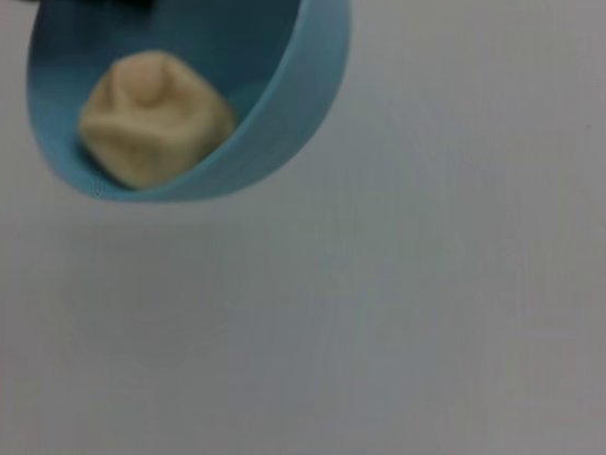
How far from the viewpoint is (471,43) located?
0.409m

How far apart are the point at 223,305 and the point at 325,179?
112 mm

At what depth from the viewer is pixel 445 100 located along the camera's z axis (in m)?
0.416

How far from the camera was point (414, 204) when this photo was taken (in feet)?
1.396

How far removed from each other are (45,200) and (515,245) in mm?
326

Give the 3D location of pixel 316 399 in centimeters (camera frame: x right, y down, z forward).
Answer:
(0.9, 11.6, 44.7)

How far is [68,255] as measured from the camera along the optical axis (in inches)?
18.74

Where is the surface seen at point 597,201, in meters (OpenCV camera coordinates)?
(0.181, -0.016, 0.407)

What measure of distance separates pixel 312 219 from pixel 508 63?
6.19 inches

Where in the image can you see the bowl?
[299,102]

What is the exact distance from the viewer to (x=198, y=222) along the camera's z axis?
453mm

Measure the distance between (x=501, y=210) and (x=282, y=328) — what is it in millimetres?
163

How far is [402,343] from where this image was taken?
1.425ft

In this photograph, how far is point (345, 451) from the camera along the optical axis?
1.465 feet

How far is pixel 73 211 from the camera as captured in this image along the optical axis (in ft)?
1.549
